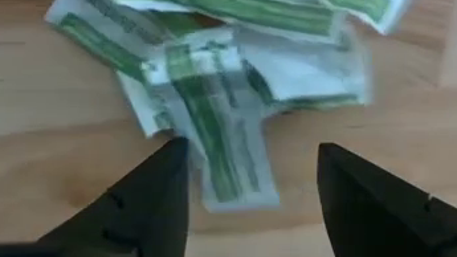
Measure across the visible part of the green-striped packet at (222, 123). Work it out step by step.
Real size ~ 2.0 cm
Edges: (188, 137), (262, 108)
Size in the image = sqrt((262 - 188)**2 + (137 - 108)**2) = 79 px
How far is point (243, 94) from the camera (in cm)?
10.2
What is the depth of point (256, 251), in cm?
13.2
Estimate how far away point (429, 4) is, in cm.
10.8
